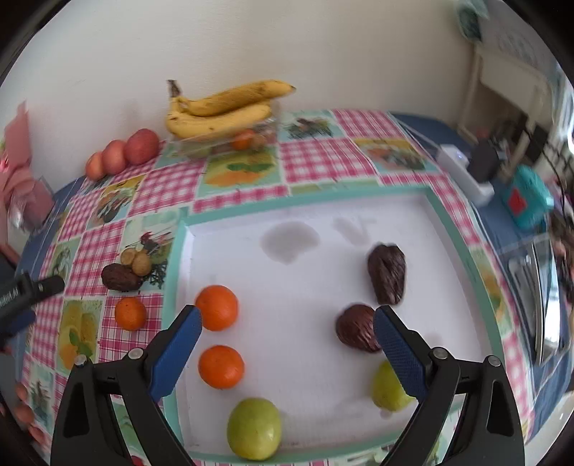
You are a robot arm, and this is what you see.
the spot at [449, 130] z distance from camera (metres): 0.377
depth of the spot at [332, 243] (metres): 0.220
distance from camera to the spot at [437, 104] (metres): 0.378
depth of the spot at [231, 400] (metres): 0.145
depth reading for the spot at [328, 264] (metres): 0.208
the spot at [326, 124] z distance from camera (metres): 0.371
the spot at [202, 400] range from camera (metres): 0.144
